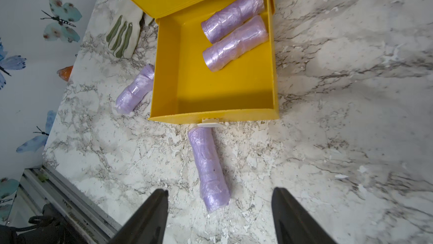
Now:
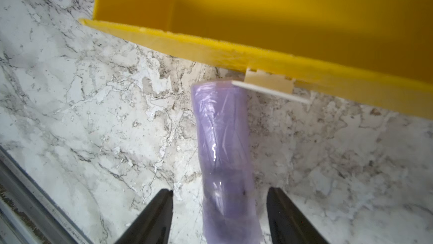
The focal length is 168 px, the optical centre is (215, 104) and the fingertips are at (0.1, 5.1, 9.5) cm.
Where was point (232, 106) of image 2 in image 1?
[203, 134]
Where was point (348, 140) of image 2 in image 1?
[257, 137]
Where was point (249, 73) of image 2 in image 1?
[203, 120]
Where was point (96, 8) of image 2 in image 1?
[150, 114]
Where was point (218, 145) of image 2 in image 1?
[200, 153]
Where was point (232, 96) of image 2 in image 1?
[201, 131]
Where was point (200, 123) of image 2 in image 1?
[192, 146]
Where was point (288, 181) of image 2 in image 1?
[239, 166]
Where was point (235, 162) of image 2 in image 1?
[207, 157]
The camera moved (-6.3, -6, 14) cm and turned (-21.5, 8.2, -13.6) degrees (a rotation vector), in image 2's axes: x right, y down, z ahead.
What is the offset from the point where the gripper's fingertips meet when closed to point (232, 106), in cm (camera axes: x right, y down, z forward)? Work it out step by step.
Same point in image 1: (203, 134)
Lens distortion: small
With the camera's turn undone = (203, 134) rotated by (21.5, -8.2, 13.6) degrees = (179, 64)
Parallax in x = 179 - 232 = -53 px
Pixels from centre = 179 - 215 = -36 px
Depth = (focal length × move right - pixels from centre × move ahead) / parallax = (168 × (-6.3) - (-36) × 14) / (-53) = (-1058.4 - (-504)) / (-53) = -554.4 / (-53) = 10.5 cm
Right of the camera = (x - centre x) × depth / focal length = (232 - 215) × 10.5 / 168 = 1.1 cm
Down from the camera = (y - centre y) × depth / focal length = (106 - 104) × 10.5 / 168 = 0.1 cm
Offset = (right, down, depth) - fingertips = (1.1, 0.1, 10.5) - (0.1, 5.1, 9.5) = (1.0, -5.0, 1.0) cm
Between the fingers? no
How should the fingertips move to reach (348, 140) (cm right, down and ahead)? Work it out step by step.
Same point in image 1: (257, 137)
Lens distortion: small
With the camera's turn undone = (257, 137) rotated by (21.5, -8.2, 13.6) degrees = (231, 80)
Parallax in x = 231 - 348 = -117 px
Pixels from centre = 231 - 215 = 16 px
Depth = (focal length × move right - pixels from centre × move ahead) / parallax = (168 × (-6.3) - 16 × 14) / (-117) = (-1058.4 - 224) / (-117) = -1282.4 / (-117) = 11.0 cm
Right of the camera ≈ 8.8 cm
Down from the camera ≈ 2.2 cm
Offset = (right, down, depth) - fingertips = (8.8, 2.2, 11.0) - (0.1, 5.1, 9.5) = (8.7, -2.9, 1.5) cm
Between the fingers? no
